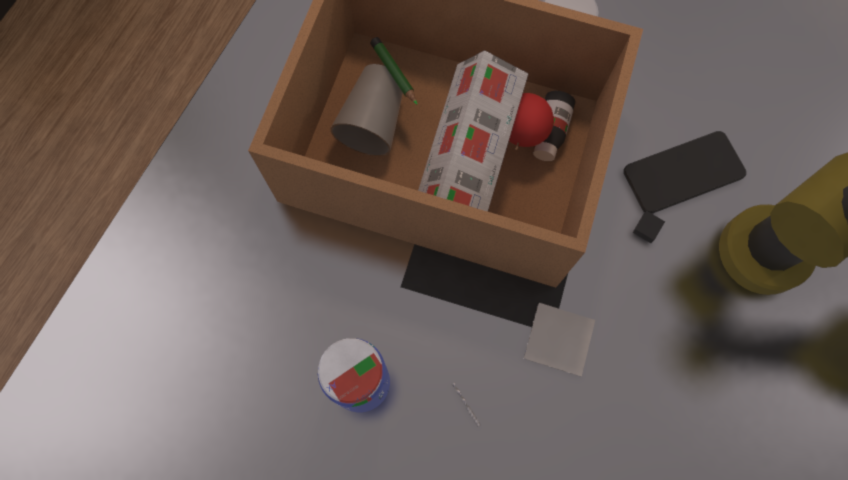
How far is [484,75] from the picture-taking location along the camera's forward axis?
0.85 meters

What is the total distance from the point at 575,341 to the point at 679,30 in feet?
1.67

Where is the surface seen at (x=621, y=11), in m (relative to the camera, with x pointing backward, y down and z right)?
(-1.047, -0.349, 0.302)

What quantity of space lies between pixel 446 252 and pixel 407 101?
0.773 ft

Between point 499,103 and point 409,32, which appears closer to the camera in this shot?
point 499,103

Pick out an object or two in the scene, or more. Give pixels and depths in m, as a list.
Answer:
- phone [684, 172]: 0.961 m
- marker [393, 69]: 0.914 m

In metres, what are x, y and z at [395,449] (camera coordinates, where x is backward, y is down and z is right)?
(-0.858, 0.262, -0.036)

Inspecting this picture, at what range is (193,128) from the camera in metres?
0.98

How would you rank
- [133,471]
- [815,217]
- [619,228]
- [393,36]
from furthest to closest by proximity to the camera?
[393,36], [619,228], [133,471], [815,217]

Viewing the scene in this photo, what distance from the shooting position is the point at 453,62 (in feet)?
3.33

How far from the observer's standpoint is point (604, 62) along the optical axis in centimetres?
90.6

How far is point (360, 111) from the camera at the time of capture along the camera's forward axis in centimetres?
89.9

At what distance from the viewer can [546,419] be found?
0.87 meters

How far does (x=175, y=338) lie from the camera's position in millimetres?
897

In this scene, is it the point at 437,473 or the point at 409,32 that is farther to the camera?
the point at 409,32

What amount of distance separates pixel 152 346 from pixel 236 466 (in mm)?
192

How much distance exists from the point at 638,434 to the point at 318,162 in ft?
1.71

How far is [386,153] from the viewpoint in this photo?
94.5 cm
